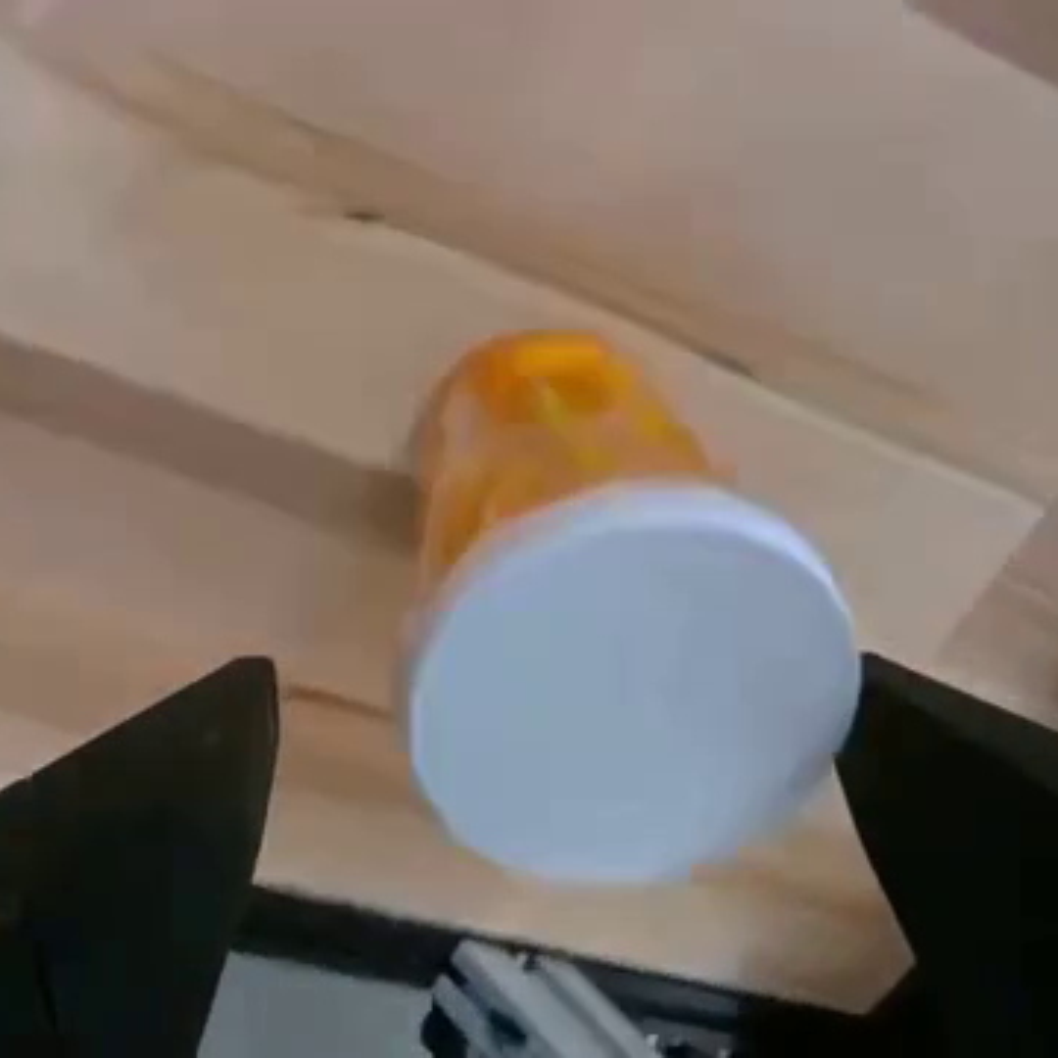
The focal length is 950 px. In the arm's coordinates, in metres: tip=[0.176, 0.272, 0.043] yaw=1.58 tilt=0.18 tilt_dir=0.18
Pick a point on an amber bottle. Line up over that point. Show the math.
Amber bottle: pixel (618, 648)
Going straight down, the gripper lands at: (568, 689)
Error right in the picture ≈ 0.001 m
Error up in the picture ≈ 0.018 m
Picture right, in the arm's axes = (cos(yaw), sin(yaw)) = (cos(1.58), sin(1.58)) = (-0.009, 1.000)
Picture up, in the arm's axes = (-sin(yaw), cos(yaw)) = (-1.000, -0.009)
Move = error right * picture right + error up * picture up = 0.001 * (-0.009, 1.000) + 0.018 * (-1.000, -0.009) = (-0.018, 0.001) m
New position = tip + move = (0.176, 0.272) + (-0.018, 0.001) = (0.158, 0.273) m
Length of the move = sqrt((-0.018)^2 + 0.001^2) = 0.018 m
Already lined up (within 0.02 m)? 0.018 < 0.02, so yes
